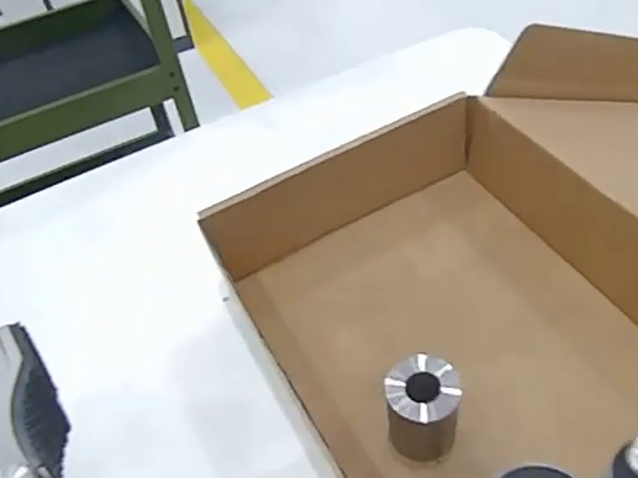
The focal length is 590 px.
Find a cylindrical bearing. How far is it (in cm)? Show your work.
Position in the image: (420, 386)
Edge pixels: (422, 354), (422, 461)
Size in the image = 461 - 354 = 107 px
True size ≈ 5.8 cm
Depth = focal length * true size / size in the image = 590 * 5.8 / 107 = 32.0 cm
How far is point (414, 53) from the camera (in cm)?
56.8
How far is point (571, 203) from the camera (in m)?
0.366
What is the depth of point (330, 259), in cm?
41.6
